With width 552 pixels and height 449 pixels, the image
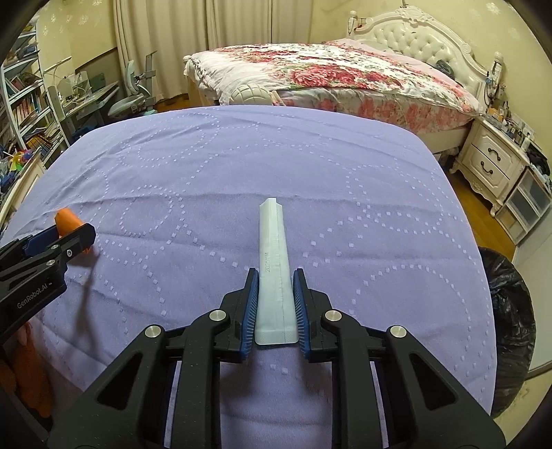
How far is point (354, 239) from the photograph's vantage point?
14.8 centimetres

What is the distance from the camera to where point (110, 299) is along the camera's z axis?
0.114m

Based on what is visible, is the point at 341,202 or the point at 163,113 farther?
the point at 163,113

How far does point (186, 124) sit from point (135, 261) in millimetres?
230

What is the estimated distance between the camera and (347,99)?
49.9 cm

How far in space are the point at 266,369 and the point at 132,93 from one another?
2.245 m

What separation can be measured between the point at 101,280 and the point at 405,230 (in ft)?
0.822

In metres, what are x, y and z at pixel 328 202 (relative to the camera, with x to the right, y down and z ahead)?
(0.043, -0.017, 0.171)

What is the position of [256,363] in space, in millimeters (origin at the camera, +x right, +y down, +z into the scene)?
(-11, 77, 98)

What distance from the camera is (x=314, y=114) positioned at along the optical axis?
286 millimetres

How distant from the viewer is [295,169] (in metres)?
0.199

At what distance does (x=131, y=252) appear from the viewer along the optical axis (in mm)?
141

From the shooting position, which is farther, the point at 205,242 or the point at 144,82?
the point at 144,82

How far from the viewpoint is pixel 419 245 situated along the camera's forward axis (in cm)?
14.1

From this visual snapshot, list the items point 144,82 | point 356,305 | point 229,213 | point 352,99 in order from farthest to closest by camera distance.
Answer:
point 144,82 > point 352,99 > point 229,213 > point 356,305

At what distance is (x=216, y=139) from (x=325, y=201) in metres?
0.159

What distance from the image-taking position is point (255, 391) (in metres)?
0.087

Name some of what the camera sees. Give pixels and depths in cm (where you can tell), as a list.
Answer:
- white wrapper (276,273): 11.5 cm
- purple bedspread (362,193): 17.8 cm
- black trash bag (511,311)
